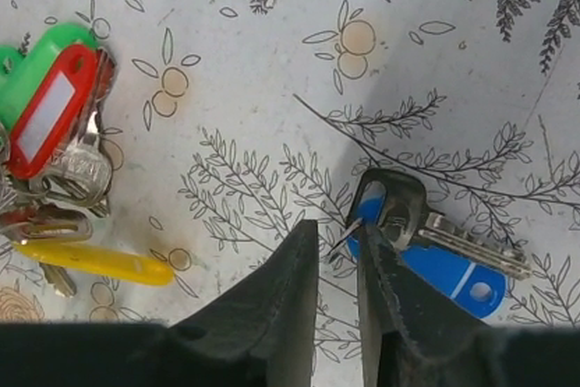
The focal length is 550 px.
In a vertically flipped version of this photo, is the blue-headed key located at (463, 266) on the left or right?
Right
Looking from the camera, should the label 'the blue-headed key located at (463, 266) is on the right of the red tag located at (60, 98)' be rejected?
No
